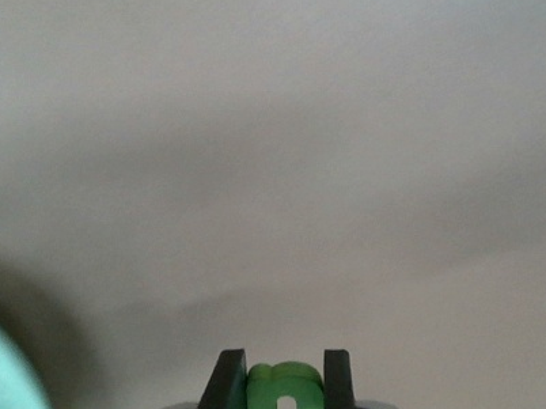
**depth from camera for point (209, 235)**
0.251 meters

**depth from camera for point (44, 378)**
0.272 meters

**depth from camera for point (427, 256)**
0.257 meters

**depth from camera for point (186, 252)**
0.254 meters

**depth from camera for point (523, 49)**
0.228 meters

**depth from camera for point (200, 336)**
0.267 meters

